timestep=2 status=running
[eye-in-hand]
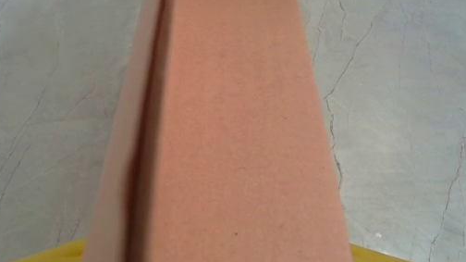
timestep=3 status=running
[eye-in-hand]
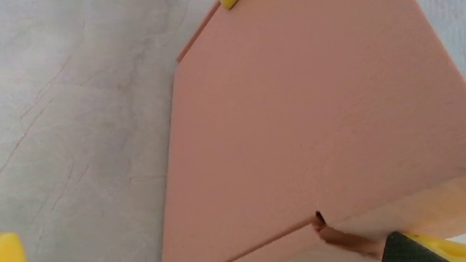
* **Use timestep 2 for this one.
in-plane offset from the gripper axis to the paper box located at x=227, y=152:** Right: 0.1 inches / up: 1.7 inches
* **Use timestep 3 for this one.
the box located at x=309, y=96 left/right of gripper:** Right
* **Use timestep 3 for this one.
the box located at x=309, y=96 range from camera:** 4.4 inches
